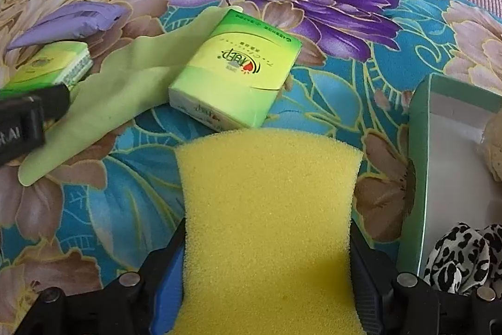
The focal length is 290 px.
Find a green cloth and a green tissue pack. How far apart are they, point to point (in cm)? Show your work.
Green cloth: at (134, 77), depth ~ 13.7 cm
Green tissue pack: at (230, 86), depth ~ 12.8 cm
Offset in the image plane ~ 5.4 cm
Depth offset = 13.7 - 12.8 = 0.9 cm
Distance = sqrt(offset in the image plane**2 + depth offset**2) = sqrt(5.4**2 + 0.9**2) = 5.5 cm
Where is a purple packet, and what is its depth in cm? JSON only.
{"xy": [74, 21], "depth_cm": 15.0}
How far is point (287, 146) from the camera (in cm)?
10.9
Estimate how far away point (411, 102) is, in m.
0.14
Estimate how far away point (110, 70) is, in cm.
16.3
